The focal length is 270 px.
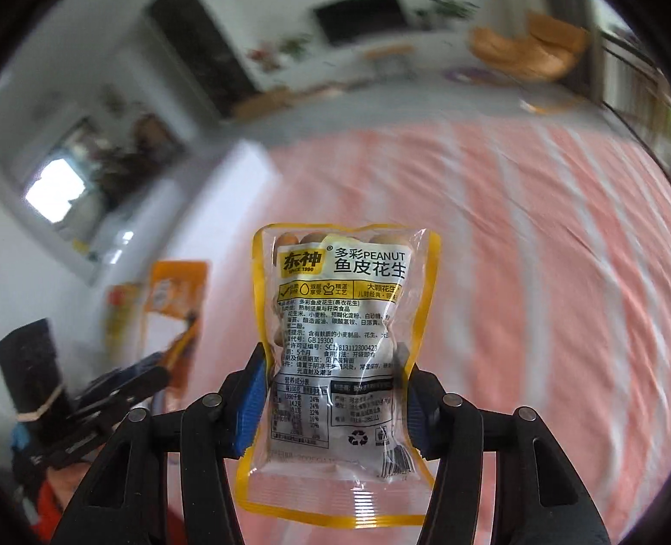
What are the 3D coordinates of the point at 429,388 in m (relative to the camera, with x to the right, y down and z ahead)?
(0.033, 0.040, 0.081)

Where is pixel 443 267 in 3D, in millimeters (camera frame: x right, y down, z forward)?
(99, -5, 229)

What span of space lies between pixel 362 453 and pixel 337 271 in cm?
7.0

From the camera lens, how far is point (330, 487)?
15.7 centimetres

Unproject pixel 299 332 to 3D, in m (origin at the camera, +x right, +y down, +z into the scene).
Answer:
(-0.013, 0.022, 0.095)

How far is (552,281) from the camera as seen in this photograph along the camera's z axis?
0.177 m

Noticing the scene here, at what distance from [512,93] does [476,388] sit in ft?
7.151

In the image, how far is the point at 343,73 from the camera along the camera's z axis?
2.023 meters

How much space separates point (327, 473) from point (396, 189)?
0.984 ft

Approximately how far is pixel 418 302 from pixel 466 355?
11.6 centimetres

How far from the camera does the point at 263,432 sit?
9.0cm

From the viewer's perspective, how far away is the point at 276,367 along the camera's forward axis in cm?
9.8

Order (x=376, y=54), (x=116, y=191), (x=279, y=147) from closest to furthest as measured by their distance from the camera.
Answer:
(x=279, y=147) < (x=376, y=54) < (x=116, y=191)

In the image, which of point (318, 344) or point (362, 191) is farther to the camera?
point (362, 191)

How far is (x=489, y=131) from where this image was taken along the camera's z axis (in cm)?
31.4

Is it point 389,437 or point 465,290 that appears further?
point 465,290

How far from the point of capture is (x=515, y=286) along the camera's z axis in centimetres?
19.1

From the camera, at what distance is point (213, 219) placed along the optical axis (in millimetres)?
371

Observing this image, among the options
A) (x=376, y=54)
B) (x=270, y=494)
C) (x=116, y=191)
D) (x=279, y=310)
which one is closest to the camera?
(x=279, y=310)

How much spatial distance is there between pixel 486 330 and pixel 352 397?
0.487ft

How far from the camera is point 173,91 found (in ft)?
8.681

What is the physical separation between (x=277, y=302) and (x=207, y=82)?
3.627 meters
